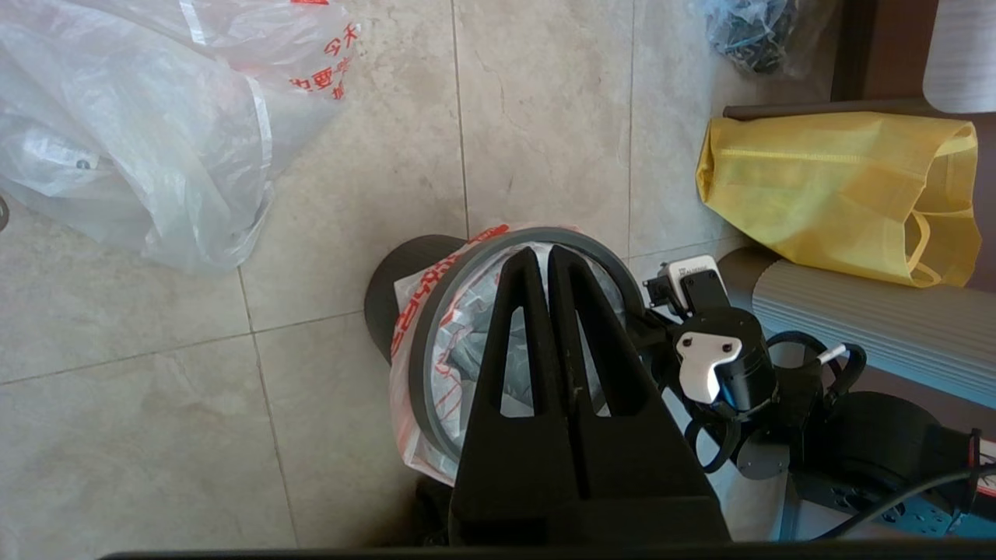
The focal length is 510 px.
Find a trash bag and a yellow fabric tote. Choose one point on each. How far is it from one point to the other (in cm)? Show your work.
Trash bag: pixel (167, 96), depth ≈ 44.4 cm
Yellow fabric tote: pixel (842, 185), depth ≈ 71.8 cm
Gap in the image plane ≈ 79.2 cm
Depth gap = 71.8 - 44.4 = 27.4 cm
Total distance = √(gap in the image plane² + depth gap²) = √(79.2² + 27.4²) = 83.8 cm
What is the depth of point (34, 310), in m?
0.539
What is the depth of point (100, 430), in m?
0.593
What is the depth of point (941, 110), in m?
0.569
